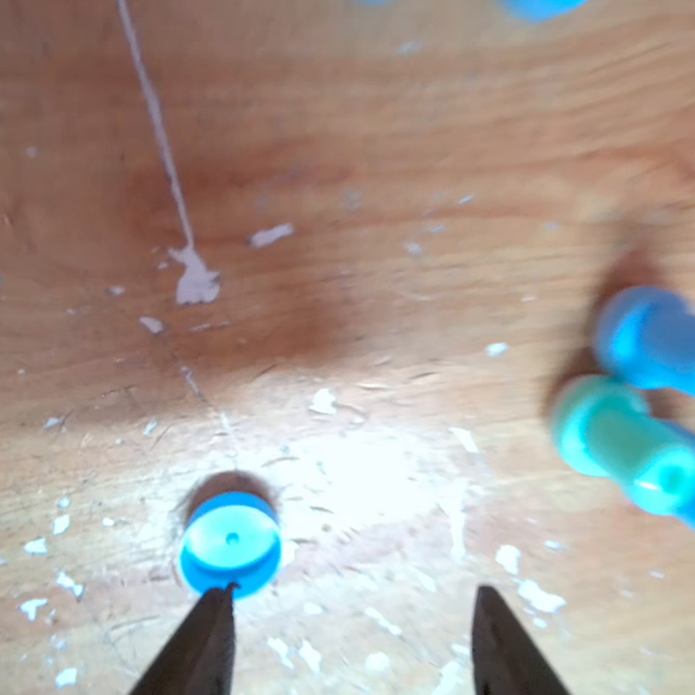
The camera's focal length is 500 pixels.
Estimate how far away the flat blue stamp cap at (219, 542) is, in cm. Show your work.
True size ≈ 2.7 cm
Edges: (181, 537), (282, 551)
Apparent size = √((282 - 181)² + (551 - 537)²) = 102 px
Depth = focal length × true size / apparent size = 500 × 2.7 / 102 = 13.2 cm
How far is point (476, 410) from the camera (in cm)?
14.3
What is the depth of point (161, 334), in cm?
12.0
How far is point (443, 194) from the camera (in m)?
0.126
